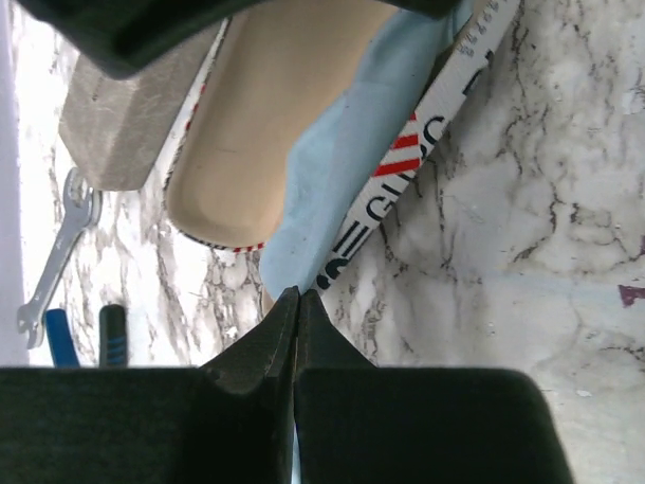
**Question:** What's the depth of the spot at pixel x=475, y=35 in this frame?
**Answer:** roughly 117mm

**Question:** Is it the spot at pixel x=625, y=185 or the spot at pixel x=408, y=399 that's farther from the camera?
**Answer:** the spot at pixel x=625, y=185

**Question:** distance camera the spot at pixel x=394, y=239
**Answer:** roughly 183mm

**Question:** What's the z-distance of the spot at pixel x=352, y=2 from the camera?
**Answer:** roughly 168mm

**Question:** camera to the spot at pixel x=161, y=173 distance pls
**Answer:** roughly 276mm

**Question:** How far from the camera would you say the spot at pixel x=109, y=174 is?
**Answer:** roughly 260mm

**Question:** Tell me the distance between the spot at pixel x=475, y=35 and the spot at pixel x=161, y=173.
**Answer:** roughly 220mm

